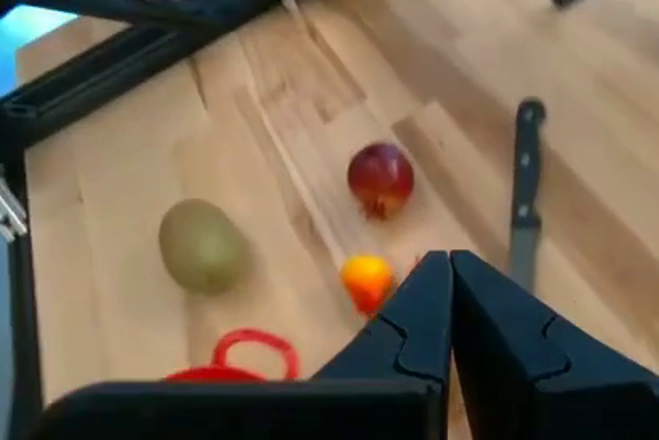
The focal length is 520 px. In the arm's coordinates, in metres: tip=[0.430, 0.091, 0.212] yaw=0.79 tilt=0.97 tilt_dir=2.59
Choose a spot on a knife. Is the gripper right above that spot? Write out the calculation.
Knife: at (527, 221)
Going straight down, the gripper lands at: (555, 420)
Offset right in the picture: about 0.001 m
Offset up in the picture: about 0.119 m
Picture right, in the arm's axes = (cos(yaw), sin(yaw)) = (cos(0.79), sin(0.79)) = (0.704, 0.710)
Picture up, in the arm's axes = (-sin(yaw), cos(yaw)) = (-0.710, 0.704)
Move = offset right * picture right + offset up * picture up = 0.001 * (0.704, 0.710) + 0.119 * (-0.710, 0.704) = (-0.084, 0.084) m
New position = tip + move = (0.430, 0.091) + (-0.084, 0.084) = (0.346, 0.175) m
Length of the move = sqrt((-0.084)^2 + 0.084^2) = 0.119 m
Lined up (within 0.02 m)? 0.119 >= 0.02, so no
